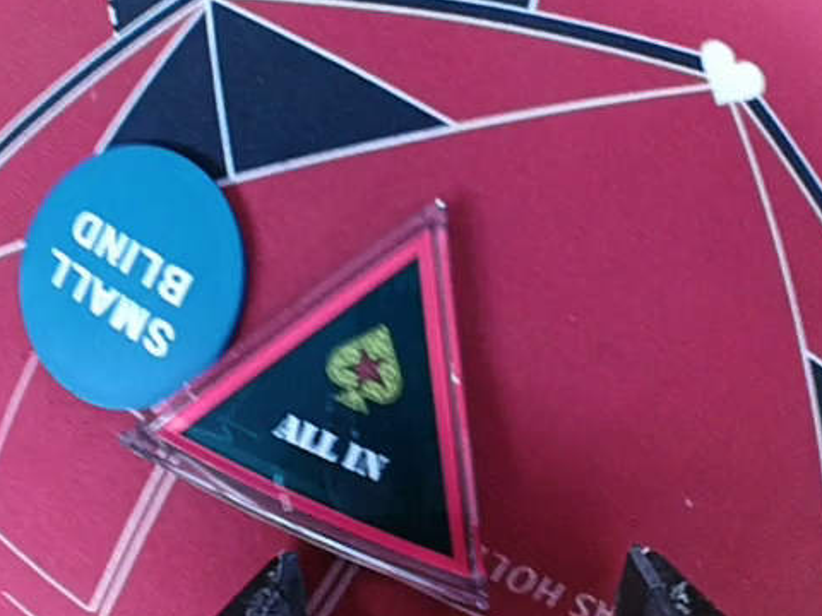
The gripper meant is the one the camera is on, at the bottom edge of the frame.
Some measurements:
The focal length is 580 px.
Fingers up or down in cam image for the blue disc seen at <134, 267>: up
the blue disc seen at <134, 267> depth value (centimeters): 9
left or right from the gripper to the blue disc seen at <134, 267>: left
